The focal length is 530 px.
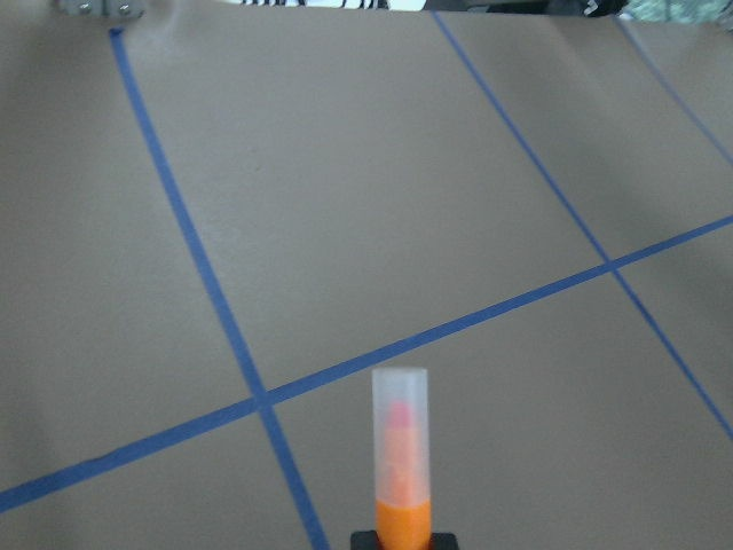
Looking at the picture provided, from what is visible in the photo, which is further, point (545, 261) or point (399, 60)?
point (399, 60)

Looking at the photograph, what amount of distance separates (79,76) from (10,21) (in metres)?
0.075

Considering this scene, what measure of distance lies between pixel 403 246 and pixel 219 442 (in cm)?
21.3

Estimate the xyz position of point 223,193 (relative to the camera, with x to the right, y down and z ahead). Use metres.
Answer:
(-0.110, -0.065, 0.411)

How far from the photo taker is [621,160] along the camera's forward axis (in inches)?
24.38

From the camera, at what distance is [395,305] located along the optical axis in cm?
41.2

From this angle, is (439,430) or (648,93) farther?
(648,93)

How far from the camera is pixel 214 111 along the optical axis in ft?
1.473

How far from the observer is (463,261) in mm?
458

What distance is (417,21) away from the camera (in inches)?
24.42

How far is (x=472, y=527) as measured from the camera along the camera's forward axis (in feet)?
1.132

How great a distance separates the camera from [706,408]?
47.0 centimetres

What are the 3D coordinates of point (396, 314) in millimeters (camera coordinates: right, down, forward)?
(23, 29, 408)

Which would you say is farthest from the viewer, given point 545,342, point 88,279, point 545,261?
point 545,261

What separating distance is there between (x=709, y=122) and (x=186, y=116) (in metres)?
0.704

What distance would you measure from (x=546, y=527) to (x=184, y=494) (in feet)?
0.786

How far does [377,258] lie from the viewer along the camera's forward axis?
0.429 m

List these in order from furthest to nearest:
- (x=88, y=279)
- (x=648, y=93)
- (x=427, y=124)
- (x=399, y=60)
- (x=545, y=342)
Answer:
(x=648, y=93) > (x=399, y=60) > (x=427, y=124) > (x=545, y=342) > (x=88, y=279)

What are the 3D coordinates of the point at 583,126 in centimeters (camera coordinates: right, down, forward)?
(25.6, -17.8, 62.8)

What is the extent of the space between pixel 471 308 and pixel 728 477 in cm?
25.9

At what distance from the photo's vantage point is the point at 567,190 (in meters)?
0.557

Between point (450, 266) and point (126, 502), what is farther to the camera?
point (450, 266)

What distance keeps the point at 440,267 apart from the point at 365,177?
10.5cm
